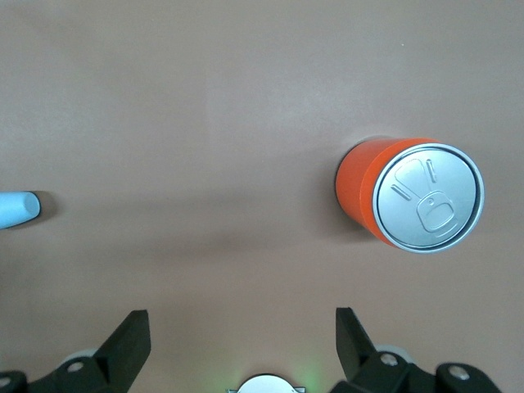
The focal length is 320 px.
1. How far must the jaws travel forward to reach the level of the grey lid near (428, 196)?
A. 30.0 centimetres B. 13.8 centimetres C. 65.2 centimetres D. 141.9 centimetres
A
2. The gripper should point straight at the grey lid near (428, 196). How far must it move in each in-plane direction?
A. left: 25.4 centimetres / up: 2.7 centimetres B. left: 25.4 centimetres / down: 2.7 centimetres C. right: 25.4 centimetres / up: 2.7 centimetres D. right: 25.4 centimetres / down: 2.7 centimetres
C
